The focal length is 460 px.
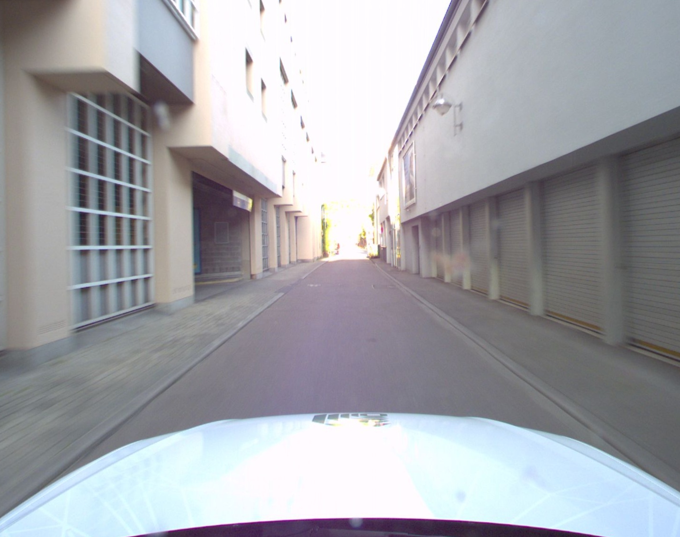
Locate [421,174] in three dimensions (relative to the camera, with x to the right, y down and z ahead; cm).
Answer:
(327, -372, 1805)

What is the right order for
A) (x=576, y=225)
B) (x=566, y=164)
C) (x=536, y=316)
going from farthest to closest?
(x=536, y=316) → (x=576, y=225) → (x=566, y=164)

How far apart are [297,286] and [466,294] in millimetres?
6616

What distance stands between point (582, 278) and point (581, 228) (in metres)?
0.81

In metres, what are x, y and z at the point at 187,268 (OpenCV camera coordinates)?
(-3.71, -0.03, 11.26)

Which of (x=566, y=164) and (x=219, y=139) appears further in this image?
(x=219, y=139)

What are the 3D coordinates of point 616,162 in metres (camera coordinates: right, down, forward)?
(3.87, -1.47, 6.28)

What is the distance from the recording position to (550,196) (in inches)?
347

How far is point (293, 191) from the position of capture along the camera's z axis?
25.2 meters

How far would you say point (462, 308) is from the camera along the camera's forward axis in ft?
34.0

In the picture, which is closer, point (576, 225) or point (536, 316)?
point (576, 225)

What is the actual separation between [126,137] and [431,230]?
12891 millimetres

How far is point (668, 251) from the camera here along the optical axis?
5.48 meters

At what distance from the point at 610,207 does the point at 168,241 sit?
8.48 meters

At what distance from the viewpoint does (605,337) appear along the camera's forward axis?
655cm

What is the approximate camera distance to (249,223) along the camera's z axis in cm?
1972

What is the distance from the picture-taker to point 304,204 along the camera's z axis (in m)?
34.3

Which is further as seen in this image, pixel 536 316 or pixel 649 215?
pixel 536 316

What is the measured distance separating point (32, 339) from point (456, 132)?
10.5 meters

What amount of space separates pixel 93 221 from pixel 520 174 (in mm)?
7481

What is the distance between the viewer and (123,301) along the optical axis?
8.88 m

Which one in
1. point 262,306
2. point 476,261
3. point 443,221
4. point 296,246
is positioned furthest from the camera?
point 296,246

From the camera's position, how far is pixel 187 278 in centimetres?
1123
